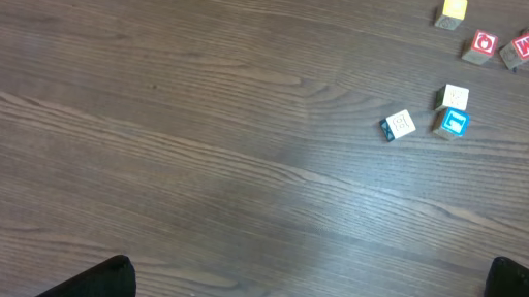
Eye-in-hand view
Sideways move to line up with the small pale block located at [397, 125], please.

Right: 11.7 centimetres.

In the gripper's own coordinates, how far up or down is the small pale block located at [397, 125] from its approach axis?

Down: 7.9 centimetres.

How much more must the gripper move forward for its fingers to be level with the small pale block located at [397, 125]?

33.2 centimetres.

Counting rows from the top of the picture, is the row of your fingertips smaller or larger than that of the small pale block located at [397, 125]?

Larger.

